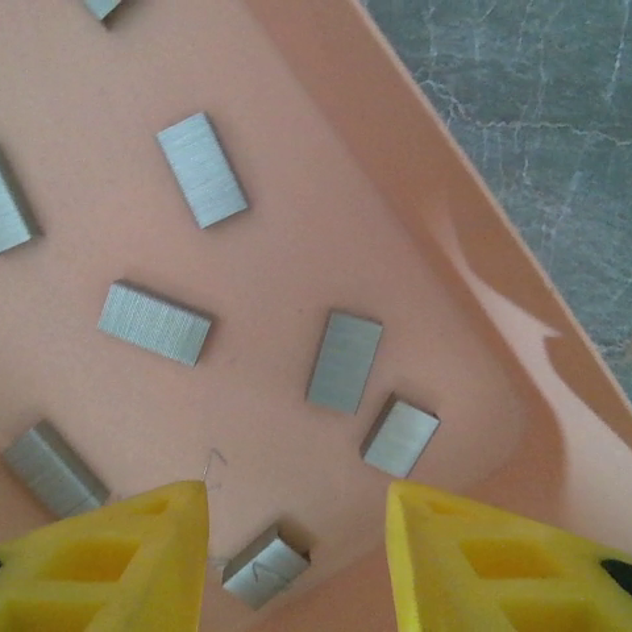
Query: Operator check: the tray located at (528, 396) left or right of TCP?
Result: The answer is right.
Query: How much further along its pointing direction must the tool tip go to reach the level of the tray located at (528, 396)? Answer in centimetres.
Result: 3.3 centimetres forward.
